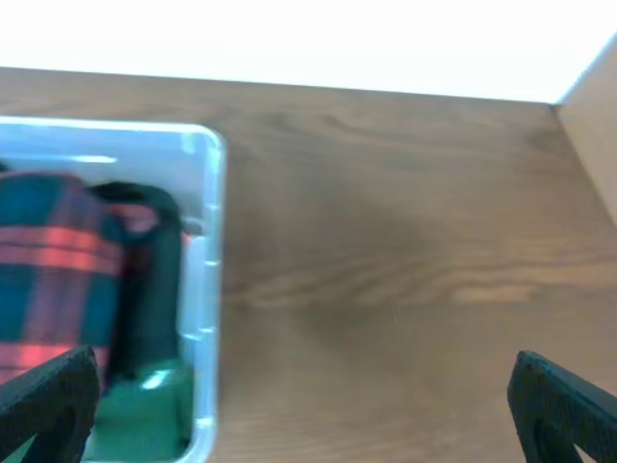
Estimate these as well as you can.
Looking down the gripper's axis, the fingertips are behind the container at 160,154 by 30.7 cm.
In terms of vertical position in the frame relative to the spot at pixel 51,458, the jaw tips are further up.
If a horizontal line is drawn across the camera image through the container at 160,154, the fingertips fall below it.
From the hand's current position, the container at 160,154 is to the left.
